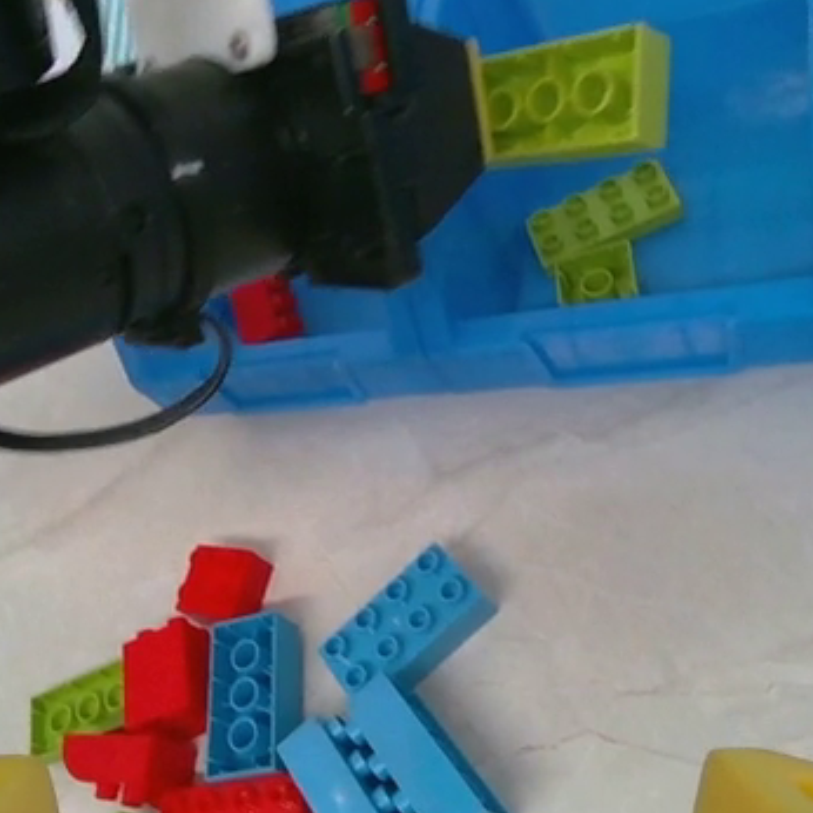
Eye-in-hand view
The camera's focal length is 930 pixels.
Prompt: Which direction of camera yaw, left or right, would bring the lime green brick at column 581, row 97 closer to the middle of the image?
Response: right

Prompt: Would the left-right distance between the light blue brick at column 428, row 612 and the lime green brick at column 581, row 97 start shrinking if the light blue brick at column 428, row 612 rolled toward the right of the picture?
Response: yes

